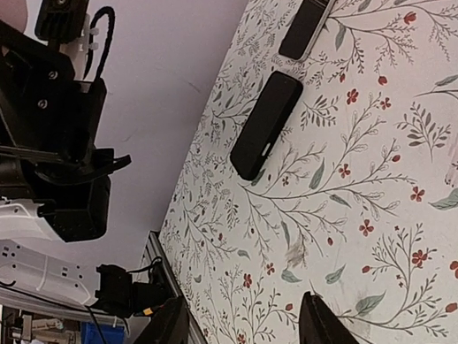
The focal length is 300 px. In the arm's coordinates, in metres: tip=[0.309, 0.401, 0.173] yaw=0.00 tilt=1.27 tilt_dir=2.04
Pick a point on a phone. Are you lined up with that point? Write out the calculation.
Phone: pixel (306, 26)
Going straight down, the gripper lands at: (432, 295)
Error right in the picture ≈ -0.043 m
Error up in the picture ≈ 0.352 m
Picture right, in the arm's axes = (cos(yaw), sin(yaw)) = (cos(0.00), sin(0.00)) = (1.000, 0.000)
Picture up, in the arm's axes = (-sin(yaw), cos(yaw)) = (0.000, 1.000)
Move = error right · picture right + error up · picture up = -0.043 · (1.000, 0.000) + 0.352 · (0.000, 1.000) = (-0.043, 0.352) m
Goal = tip + move = (0.309, 0.401) + (-0.043, 0.352) = (0.266, 0.753) m
Distance to move = √((-0.043)² + 0.352²) = 0.355 m
Lined up (within 0.02 m)? 0.355 ≥ 0.02, so no
